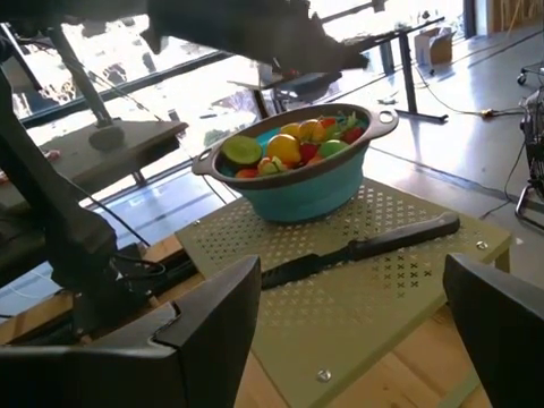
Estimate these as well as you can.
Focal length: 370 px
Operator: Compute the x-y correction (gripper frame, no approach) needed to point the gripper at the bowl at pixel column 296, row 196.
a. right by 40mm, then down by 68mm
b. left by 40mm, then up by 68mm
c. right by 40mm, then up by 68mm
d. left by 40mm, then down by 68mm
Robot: d.
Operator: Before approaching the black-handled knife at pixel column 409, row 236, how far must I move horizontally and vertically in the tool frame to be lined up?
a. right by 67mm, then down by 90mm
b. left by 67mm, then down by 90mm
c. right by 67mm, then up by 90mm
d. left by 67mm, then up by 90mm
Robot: a.
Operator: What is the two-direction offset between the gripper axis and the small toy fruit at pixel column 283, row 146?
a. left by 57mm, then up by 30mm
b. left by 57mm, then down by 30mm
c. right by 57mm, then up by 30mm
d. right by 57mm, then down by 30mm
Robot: b.
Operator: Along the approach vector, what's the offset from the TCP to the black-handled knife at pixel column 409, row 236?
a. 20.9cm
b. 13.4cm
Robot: a.
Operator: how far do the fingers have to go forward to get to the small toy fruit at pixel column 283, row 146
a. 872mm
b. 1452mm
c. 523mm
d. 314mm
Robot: d.
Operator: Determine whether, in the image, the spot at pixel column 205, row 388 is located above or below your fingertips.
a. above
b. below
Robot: b.
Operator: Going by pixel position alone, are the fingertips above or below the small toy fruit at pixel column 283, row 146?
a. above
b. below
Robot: b.
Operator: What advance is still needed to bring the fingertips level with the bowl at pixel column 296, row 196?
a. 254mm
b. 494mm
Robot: a.
